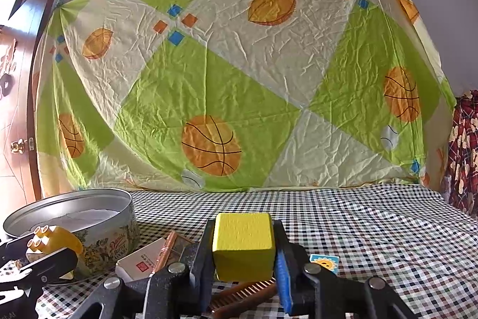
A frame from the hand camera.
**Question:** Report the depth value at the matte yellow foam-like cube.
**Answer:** About 92 millimetres.

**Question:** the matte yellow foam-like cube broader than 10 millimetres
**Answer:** Yes.

